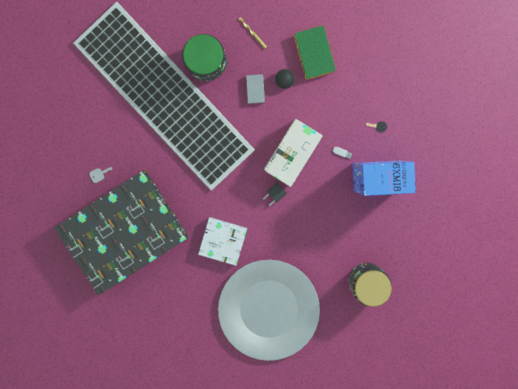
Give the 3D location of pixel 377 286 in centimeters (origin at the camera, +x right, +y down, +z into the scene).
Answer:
(24.5, 19.0, 171.4)

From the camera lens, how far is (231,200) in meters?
1.81

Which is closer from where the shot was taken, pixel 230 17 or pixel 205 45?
pixel 205 45

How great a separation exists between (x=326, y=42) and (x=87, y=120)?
54.4 centimetres

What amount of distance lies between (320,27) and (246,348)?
2.326ft

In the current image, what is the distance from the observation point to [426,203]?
181.3cm

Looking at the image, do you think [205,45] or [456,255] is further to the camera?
[456,255]

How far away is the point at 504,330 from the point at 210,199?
0.71 m

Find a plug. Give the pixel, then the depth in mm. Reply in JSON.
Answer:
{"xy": [275, 193], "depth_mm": 1790}

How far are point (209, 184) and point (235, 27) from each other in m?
0.34

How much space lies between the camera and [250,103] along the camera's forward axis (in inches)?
70.52

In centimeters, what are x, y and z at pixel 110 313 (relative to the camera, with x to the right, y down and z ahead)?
(-32.7, 26.1, 182.7)

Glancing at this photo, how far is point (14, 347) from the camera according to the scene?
6.008ft

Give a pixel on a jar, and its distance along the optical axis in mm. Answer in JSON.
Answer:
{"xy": [370, 284], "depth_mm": 1714}

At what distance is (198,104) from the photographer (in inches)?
70.27

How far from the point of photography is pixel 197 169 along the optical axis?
1.79 m

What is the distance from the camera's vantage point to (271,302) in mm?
1821

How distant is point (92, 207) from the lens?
175.3cm
